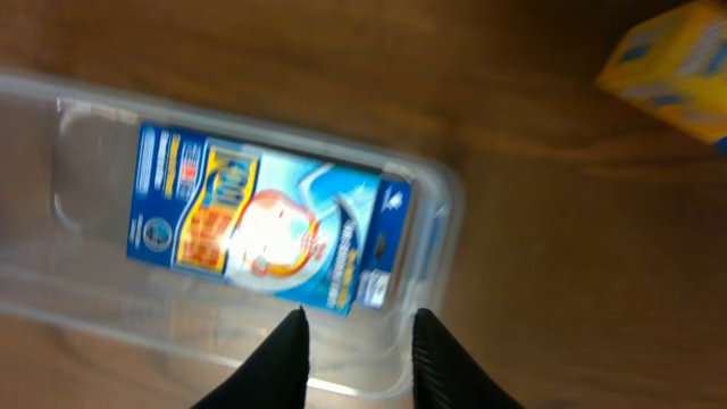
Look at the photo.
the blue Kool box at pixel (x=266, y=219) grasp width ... 4.0 in
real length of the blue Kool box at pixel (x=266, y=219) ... 7.5 in
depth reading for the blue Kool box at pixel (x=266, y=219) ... 10.1 in
